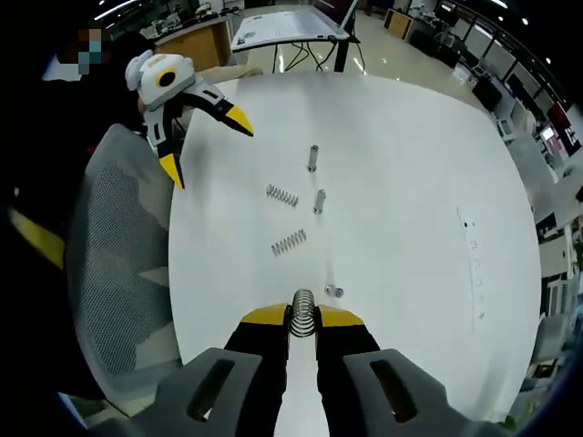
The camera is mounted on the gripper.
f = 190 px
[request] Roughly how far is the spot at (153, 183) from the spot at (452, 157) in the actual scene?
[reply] They're about 0.670 meters apart.
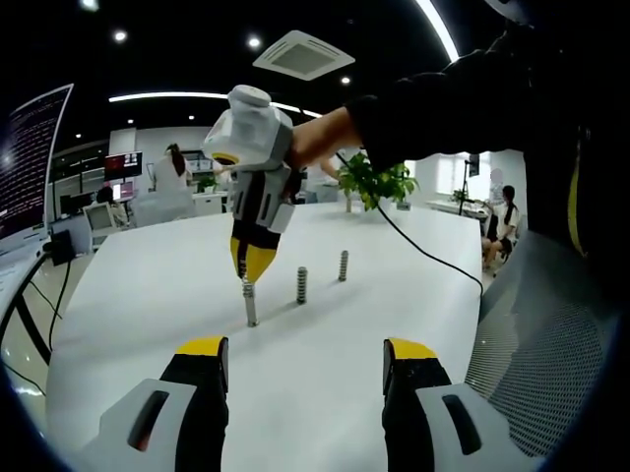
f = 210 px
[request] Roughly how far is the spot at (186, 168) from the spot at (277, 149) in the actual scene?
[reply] They're about 2.471 meters apart.
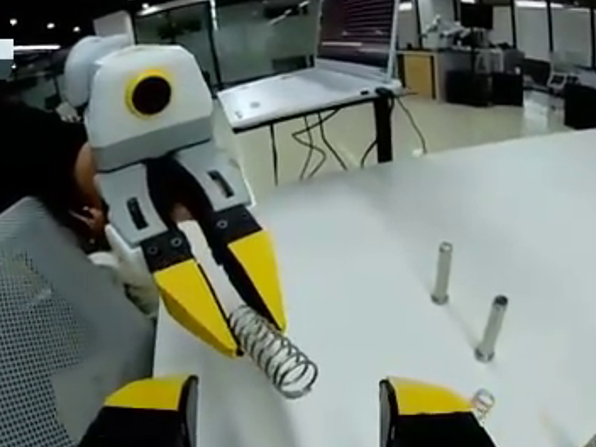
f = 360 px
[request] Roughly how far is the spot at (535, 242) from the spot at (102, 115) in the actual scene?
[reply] They're about 0.437 meters apart.
